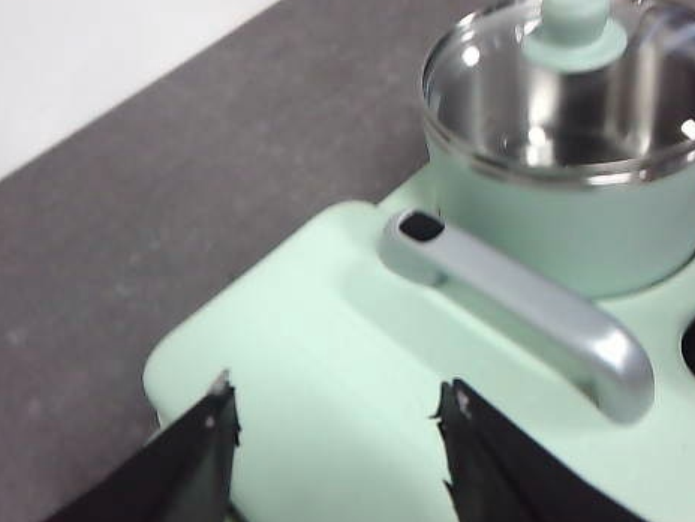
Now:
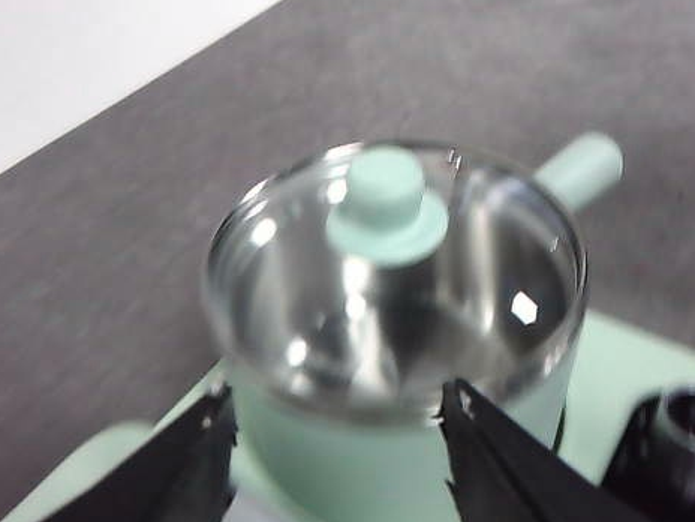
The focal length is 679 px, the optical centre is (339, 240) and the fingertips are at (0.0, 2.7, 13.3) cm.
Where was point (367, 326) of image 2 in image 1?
[545, 153]
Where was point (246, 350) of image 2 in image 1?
[454, 131]
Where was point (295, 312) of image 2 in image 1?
[487, 131]
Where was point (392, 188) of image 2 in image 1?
[583, 6]
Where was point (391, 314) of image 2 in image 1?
[564, 145]
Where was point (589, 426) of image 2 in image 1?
out of view
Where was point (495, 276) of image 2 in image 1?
[655, 108]
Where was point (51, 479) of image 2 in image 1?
[294, 238]
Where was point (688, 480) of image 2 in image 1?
out of view
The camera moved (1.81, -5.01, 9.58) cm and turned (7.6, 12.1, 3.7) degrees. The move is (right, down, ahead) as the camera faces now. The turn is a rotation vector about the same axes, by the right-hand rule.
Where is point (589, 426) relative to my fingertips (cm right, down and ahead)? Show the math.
Same point in image 1: out of view, so can't triangulate
Estimated depth ≈ 32.1 cm
Right of the camera ≈ 11.7 cm
Down from the camera ≈ 8.7 cm
From the fingertips = (right, down, depth) - fingertips = (11.7, 8.7, 32.1) - (0.0, 2.7, 13.3) = (11.7, 6.0, 18.8) cm
Would the fingertips close on that exact spot? no
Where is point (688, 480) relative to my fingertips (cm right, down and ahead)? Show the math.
Same point in image 1: out of view, so can't triangulate
Estimated depth ≈ 28.8 cm
Right of the camera = (x - centre x) * depth / focal length = (688 - 339) * 28.8 / 679 = 14.8 cm
Down from the camera = (y - centre y) * depth / focal length = (480 - 240) * 28.8 / 679 = 10.2 cm
From the fingertips = (right, down, depth) - fingertips = (14.8, 10.2, 28.8) - (0.0, 2.7, 13.3) = (14.8, 7.5, 15.5) cm
Would the fingertips close on that exact spot? no
